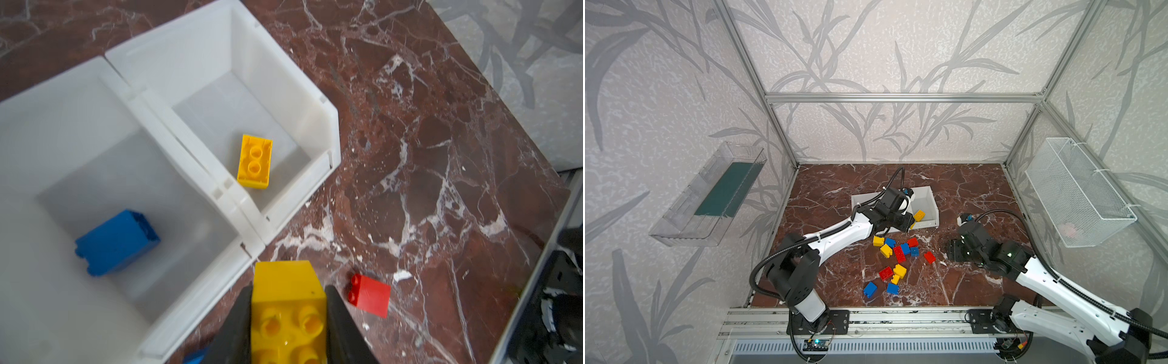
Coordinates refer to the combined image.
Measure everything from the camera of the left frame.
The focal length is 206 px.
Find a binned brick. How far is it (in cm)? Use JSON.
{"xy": [254, 161], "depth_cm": 21.1}
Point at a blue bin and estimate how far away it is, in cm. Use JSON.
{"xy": [62, 125], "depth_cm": 15.1}
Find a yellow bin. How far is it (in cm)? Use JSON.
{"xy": [205, 47], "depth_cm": 19.7}
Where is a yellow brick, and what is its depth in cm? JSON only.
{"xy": [286, 328], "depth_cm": 8.2}
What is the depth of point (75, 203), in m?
0.183
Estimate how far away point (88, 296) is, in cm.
14.4
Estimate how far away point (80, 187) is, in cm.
18.7
